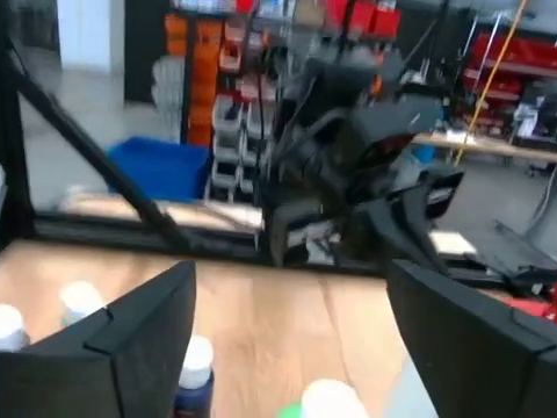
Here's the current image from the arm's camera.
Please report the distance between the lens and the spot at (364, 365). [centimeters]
About 40.3 centimeters from the camera.

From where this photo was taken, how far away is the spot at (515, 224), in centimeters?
The camera is 315.0 centimeters from the spot at (515, 224).

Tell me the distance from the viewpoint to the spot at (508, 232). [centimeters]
It's roughly 296.6 centimeters from the lens.

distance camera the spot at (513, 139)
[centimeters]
I'd say 227.2 centimeters.

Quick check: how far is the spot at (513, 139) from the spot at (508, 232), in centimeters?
Best guess: 98.6 centimeters.

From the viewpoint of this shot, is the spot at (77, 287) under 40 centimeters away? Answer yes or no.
Yes.

